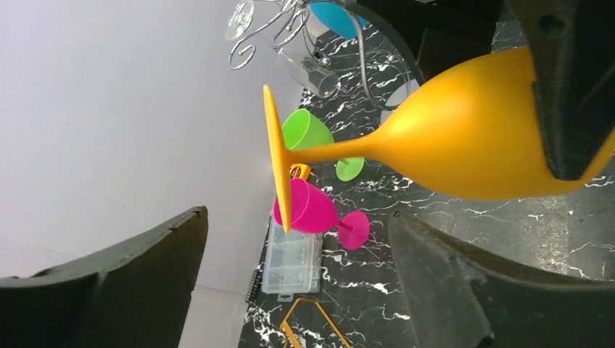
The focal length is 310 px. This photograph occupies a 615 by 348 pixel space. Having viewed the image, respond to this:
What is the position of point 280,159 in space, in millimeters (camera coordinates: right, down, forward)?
(-10, -8, 149)

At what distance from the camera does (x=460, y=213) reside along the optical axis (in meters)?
0.467

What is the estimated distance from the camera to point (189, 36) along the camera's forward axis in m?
0.731

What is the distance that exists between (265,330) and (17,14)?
74.4cm

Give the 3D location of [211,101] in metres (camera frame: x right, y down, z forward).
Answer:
(-0.217, -0.180, 0.750)

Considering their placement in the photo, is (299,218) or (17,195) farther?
(17,195)

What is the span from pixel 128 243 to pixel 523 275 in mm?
110

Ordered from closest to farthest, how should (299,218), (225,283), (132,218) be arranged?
(299,218), (132,218), (225,283)

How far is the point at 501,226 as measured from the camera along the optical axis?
0.420 m

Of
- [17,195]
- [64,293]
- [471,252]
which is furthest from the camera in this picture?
[17,195]

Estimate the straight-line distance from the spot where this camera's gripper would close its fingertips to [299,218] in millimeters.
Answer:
329

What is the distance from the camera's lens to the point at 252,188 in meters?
0.800

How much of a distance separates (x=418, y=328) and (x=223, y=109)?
0.733m

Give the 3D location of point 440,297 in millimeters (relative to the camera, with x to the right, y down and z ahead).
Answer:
(43, 37, 96)

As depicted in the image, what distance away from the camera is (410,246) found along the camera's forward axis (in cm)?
12.2

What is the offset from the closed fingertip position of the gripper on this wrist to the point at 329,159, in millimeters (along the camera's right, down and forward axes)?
(17, -27, 19)

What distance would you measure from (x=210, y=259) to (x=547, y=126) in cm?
68.4

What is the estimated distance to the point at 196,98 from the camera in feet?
2.384

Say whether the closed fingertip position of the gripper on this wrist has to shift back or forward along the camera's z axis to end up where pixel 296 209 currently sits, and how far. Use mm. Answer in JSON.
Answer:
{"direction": "forward", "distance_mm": 375}

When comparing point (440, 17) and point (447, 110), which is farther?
point (440, 17)

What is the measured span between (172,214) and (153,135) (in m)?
0.170

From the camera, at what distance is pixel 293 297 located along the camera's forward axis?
649 millimetres

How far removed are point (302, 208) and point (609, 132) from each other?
41.3 centimetres

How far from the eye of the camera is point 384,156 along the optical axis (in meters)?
0.168

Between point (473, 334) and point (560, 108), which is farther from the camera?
point (560, 108)

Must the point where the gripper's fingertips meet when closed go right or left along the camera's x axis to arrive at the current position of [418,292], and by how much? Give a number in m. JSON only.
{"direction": "right", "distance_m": 0.045}

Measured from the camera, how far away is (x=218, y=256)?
72.0 cm
